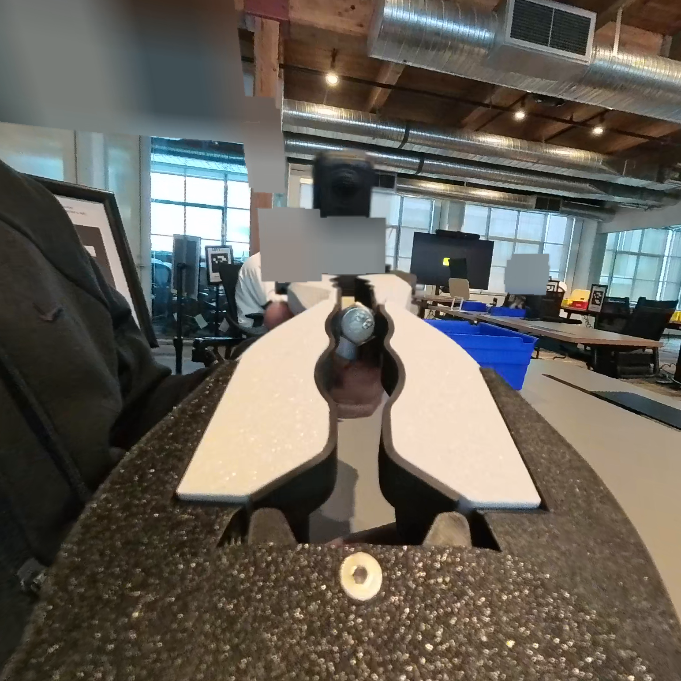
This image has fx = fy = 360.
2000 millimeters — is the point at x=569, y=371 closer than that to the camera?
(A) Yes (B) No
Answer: A
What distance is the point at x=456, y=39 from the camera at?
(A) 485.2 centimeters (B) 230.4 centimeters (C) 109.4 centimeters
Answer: B
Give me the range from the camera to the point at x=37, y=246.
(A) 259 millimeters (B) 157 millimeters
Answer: A
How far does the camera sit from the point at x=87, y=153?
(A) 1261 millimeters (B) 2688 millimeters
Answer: B
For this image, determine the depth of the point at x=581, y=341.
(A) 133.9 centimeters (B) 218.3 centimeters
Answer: B
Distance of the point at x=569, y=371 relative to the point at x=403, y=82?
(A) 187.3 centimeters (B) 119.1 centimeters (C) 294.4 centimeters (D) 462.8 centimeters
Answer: D
